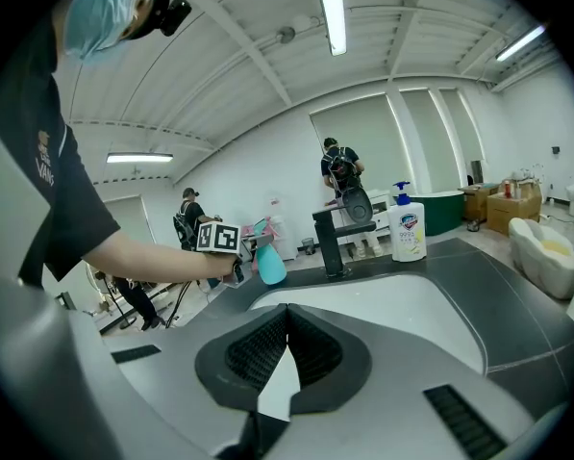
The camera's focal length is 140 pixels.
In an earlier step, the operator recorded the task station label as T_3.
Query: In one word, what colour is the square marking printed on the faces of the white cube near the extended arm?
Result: Black
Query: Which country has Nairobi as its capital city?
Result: Kenya
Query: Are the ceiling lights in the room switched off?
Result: No, the ceiling lights are switched on.
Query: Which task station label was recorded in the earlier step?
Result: The recorded task station label was T_3.
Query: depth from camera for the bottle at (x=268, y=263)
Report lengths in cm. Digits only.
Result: 43
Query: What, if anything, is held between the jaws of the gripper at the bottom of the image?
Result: Nothing
